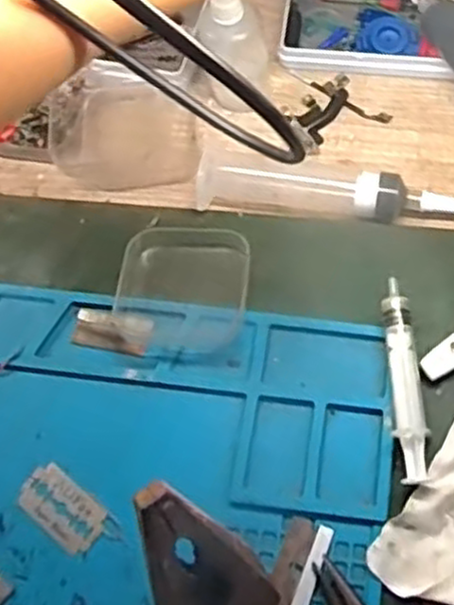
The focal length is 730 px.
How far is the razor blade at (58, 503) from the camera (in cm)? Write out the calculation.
Endpoints: (27, 477), (98, 540)
Real size ≈ 4.2 cm
Size in the image = √((98 − 27)² + (540 − 477)²) = 95 px
Depth = focal length × real size ÷ size in the image = 730 × 4.2 ÷ 95 = 32.3 cm
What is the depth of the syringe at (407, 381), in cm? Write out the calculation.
Endpoints: (396, 279), (415, 485)
Real size ≈ 9.6 cm
Size in the image = √((415 − 396)² + (485 − 279)²) = 207 px
Depth = focal length × real size ÷ size in the image = 730 × 9.6 ÷ 207 = 33.9 cm
